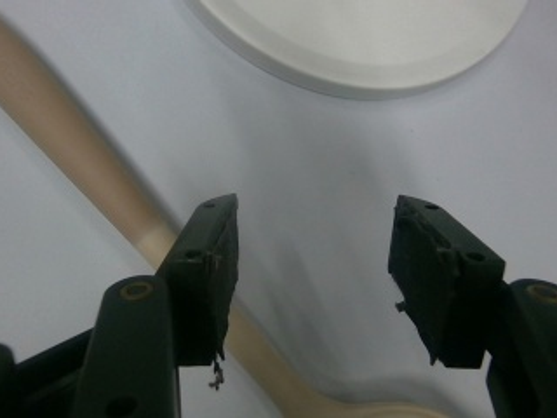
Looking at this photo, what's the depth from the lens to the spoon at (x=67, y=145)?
14.3 centimeters
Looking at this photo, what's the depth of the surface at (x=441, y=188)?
19.1 centimeters
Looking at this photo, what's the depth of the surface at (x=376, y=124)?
18.6 centimeters
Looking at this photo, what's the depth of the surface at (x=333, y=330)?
17.3 centimeters
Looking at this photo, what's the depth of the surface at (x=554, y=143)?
20.8 centimeters
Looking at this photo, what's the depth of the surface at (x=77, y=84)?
15.8 centimeters
